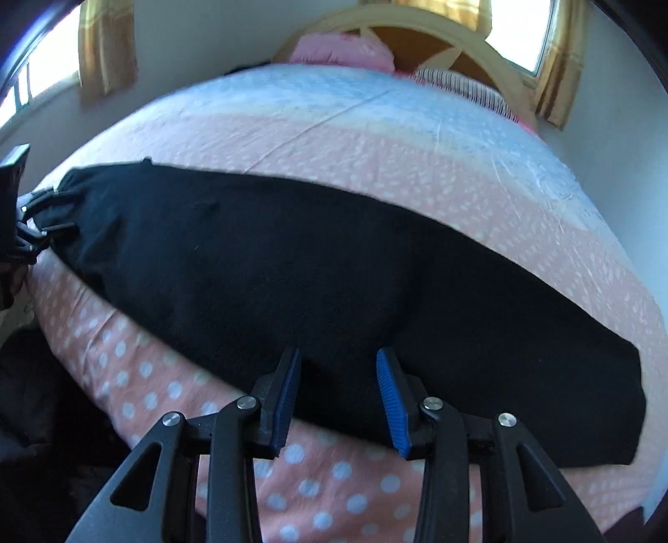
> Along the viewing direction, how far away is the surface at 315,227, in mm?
171mm.
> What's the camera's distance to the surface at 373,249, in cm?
16.0cm.
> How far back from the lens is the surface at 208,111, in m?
0.409m.
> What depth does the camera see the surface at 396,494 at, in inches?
3.7in.
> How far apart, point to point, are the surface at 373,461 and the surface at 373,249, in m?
0.124m.
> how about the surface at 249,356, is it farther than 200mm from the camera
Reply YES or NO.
NO.
